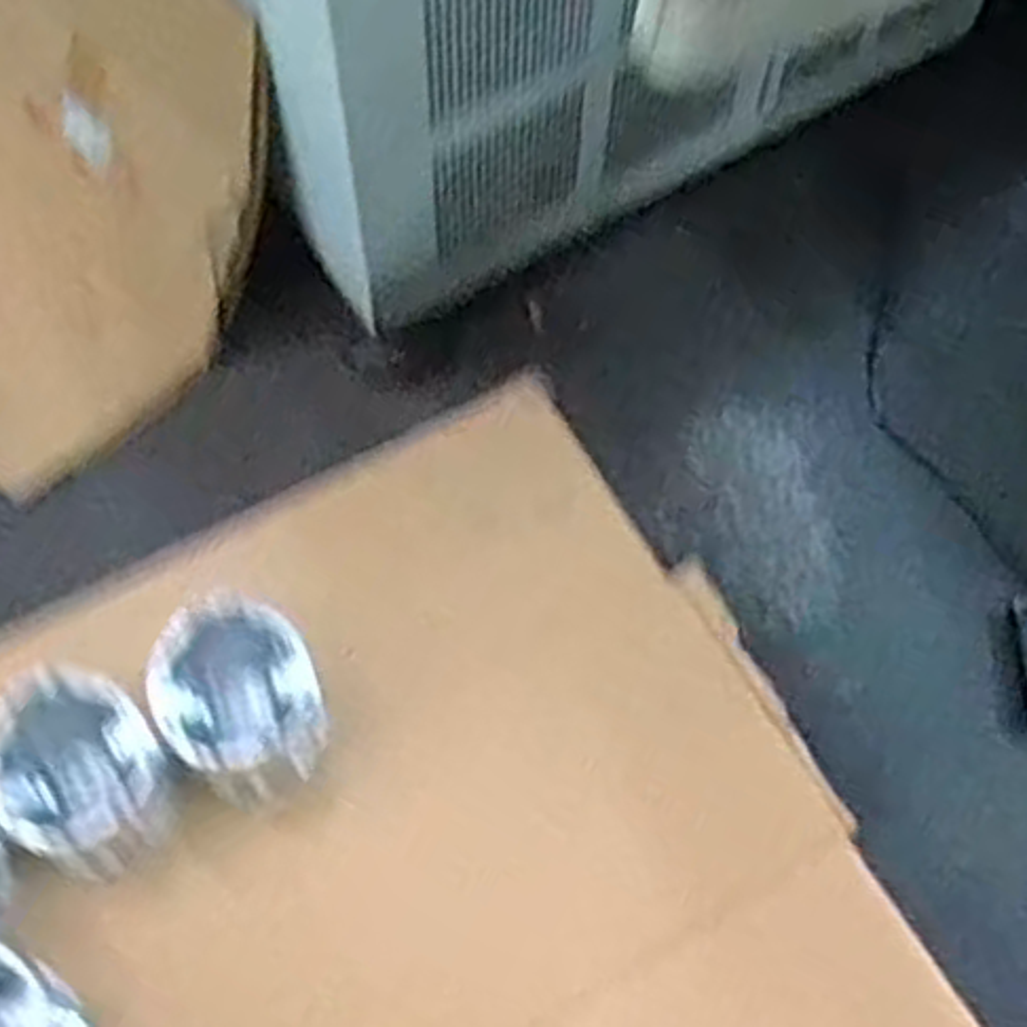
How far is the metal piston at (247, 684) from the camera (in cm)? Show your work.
Opposite edges: (239, 594), (239, 802)
Actual span ~ 12.2 cm
Apparent span = 802 - 594 = 208 px
Focal length ~ 1350 px
Depth = focal length * actual span / apparent span = 1350 * 12.2 / 208 = 79.2 cm
